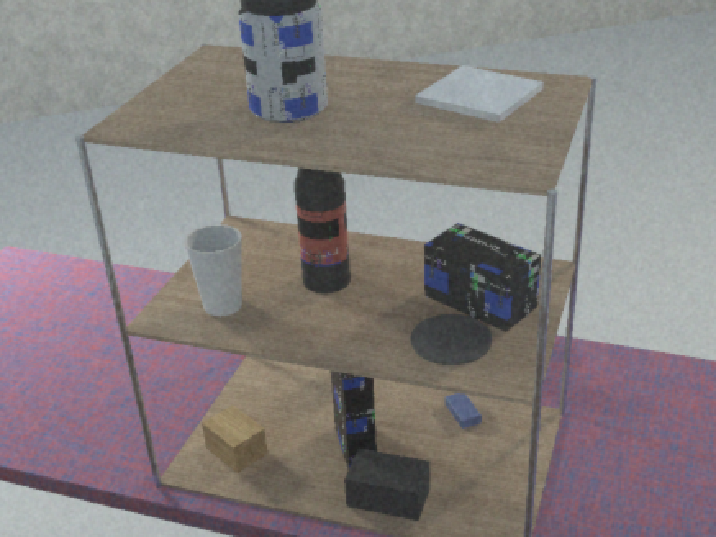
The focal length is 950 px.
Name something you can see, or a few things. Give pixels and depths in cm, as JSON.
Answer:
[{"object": "bottle", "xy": [321, 230], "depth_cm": 113.0}, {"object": "jar", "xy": [284, 49], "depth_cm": 96.0}, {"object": "cup", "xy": [217, 267], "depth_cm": 110.3}, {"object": "box", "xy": [387, 483], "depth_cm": 117.4}]

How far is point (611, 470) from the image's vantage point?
124.8 cm

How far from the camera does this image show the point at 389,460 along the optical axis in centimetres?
120.8

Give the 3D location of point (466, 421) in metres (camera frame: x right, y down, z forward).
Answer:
(0.150, 0.213, 1.317)

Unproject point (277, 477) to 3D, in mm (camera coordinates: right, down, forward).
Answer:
(-106, 276, 1263)

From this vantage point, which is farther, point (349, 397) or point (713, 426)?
point (713, 426)

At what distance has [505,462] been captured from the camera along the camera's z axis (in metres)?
1.263

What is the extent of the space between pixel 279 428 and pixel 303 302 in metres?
0.260

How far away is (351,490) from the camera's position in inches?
46.93

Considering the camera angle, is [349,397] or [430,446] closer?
[349,397]

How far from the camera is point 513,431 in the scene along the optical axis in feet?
4.310

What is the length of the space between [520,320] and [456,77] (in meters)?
0.288

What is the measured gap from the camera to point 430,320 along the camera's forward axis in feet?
3.657

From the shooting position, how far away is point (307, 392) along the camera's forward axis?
1408 mm

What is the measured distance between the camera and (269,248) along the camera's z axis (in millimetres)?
1278

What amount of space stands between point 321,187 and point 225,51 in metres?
0.237

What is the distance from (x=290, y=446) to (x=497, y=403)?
0.989 feet

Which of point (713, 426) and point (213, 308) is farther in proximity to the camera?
point (713, 426)
